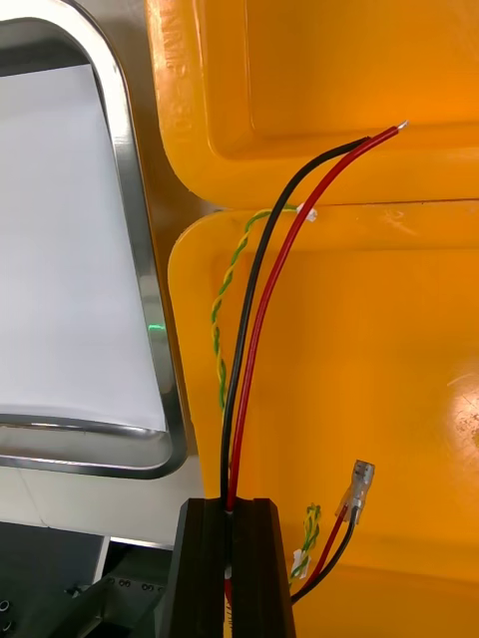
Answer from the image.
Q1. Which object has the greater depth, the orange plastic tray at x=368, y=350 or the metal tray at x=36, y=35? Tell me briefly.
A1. The orange plastic tray is the farther one.

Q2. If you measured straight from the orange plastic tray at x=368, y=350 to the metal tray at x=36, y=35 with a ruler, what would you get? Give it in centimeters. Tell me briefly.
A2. I'd say 21.3 cm.

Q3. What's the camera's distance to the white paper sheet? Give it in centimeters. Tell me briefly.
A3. About 25.3 cm from the camera.

